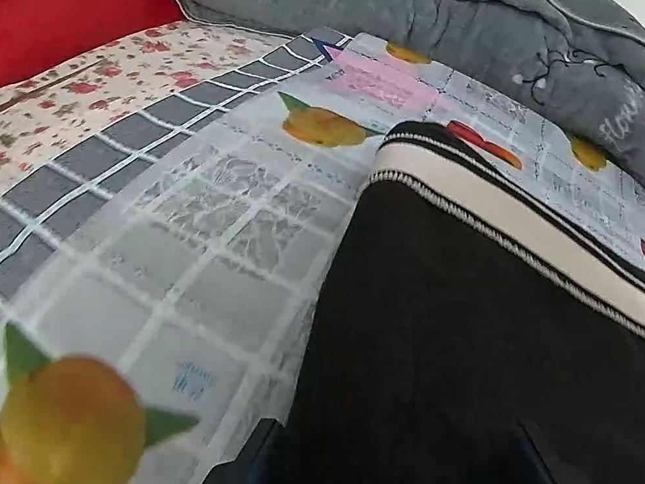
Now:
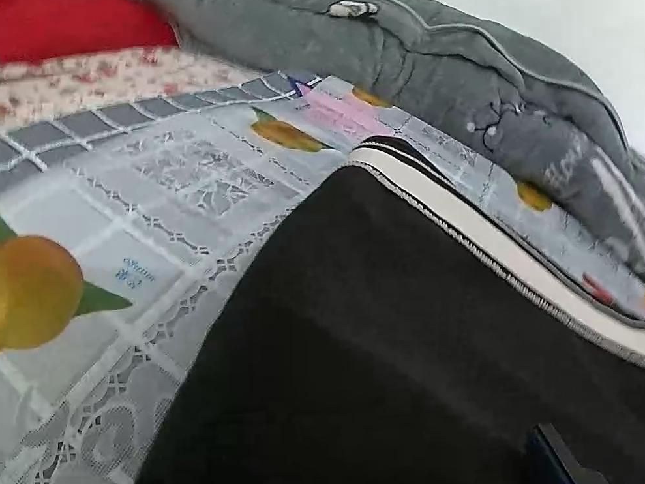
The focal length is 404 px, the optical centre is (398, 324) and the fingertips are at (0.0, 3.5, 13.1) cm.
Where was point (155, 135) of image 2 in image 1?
[175, 167]
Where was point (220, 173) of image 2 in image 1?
[260, 201]
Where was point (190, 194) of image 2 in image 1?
[231, 245]
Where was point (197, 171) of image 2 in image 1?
[233, 209]
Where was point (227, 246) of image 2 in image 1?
[289, 316]
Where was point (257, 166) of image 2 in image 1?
[299, 179]
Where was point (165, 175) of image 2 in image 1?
[198, 224]
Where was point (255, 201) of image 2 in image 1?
[307, 237]
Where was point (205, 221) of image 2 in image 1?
[256, 283]
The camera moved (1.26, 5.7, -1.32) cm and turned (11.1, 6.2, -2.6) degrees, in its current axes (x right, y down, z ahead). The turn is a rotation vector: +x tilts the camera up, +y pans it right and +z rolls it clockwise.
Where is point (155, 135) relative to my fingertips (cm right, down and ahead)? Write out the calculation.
In image 1: (175, 167)
Lens distortion: too large to triangulate
Estimated depth ~ 20.1 cm
Right of the camera ~ -15.4 cm
Down from the camera ~ -12.0 cm
Offset = (right, down, depth) - fingertips = (-15.4, -12.0, 20.1) - (0.0, 3.5, 13.1) = (-15.4, -15.5, 7.0) cm
Between the fingers? no
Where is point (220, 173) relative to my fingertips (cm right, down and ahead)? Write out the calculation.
In image 1: (260, 201)
Lens distortion: too large to triangulate
Estimated depth ~ 20.2 cm
Right of the camera ~ -10.1 cm
Down from the camera ~ -8.6 cm
Offset = (right, down, depth) - fingertips = (-10.1, -8.6, 20.2) - (0.0, 3.5, 13.1) = (-10.1, -12.1, 7.1) cm
Between the fingers? no
